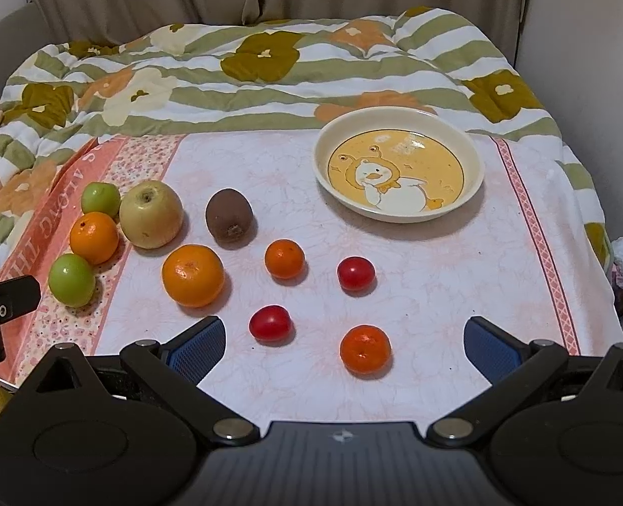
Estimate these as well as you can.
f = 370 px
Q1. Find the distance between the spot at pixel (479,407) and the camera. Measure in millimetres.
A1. 62 millimetres.

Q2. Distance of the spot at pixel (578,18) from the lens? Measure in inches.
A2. 29.0 inches.

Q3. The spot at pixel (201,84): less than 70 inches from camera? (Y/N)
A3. Y.

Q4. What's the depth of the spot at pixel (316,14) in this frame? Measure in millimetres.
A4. 1247 millimetres.

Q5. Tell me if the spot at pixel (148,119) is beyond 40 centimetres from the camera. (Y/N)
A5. Y.

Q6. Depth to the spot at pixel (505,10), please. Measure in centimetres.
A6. 107.9 centimetres.

